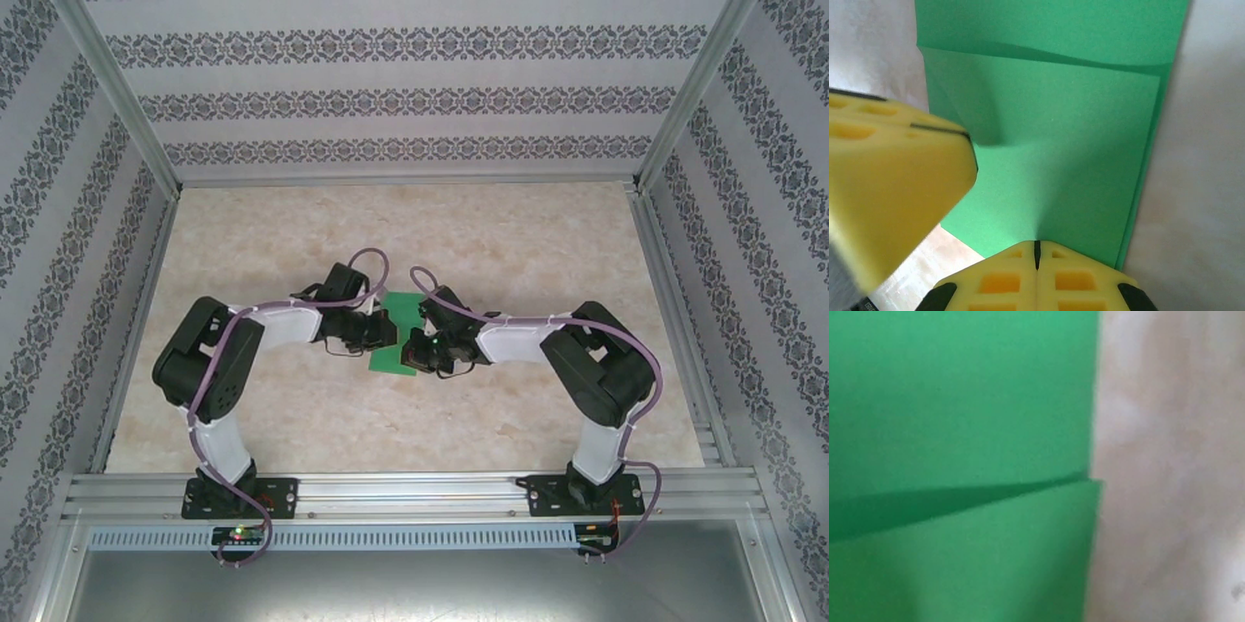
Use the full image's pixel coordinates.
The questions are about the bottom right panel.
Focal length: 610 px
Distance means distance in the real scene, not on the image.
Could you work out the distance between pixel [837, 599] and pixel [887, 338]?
0.041 m.
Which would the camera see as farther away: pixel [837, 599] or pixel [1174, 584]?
Pixel [1174, 584].
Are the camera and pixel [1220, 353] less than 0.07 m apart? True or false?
False.
